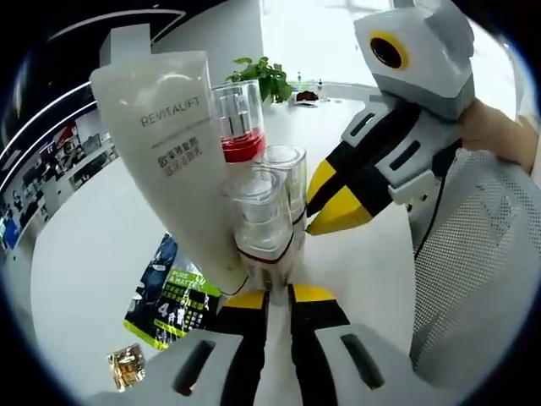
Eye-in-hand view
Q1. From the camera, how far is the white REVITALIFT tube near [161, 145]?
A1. 5.5 centimetres

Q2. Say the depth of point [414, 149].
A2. 7.8 centimetres

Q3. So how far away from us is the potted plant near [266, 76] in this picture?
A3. 72.9 centimetres

